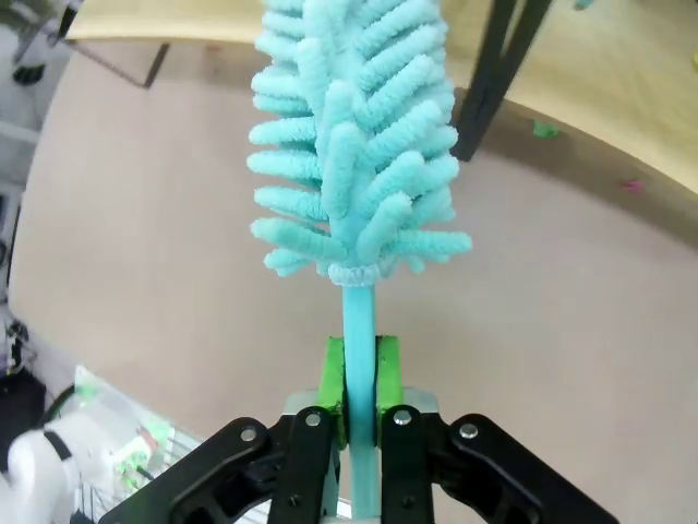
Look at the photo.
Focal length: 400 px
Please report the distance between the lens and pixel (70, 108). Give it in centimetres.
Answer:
~46.2 cm
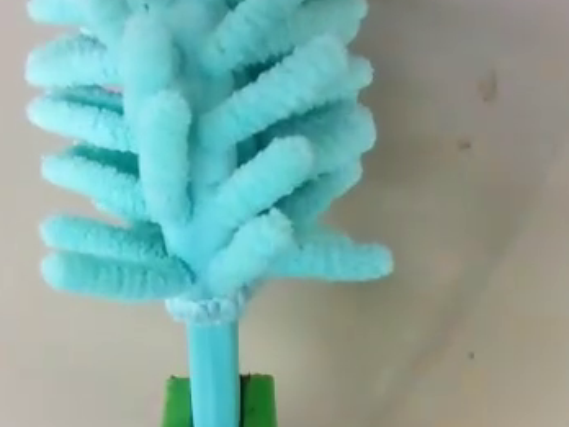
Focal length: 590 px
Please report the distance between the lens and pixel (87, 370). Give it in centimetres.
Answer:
~25.4 cm
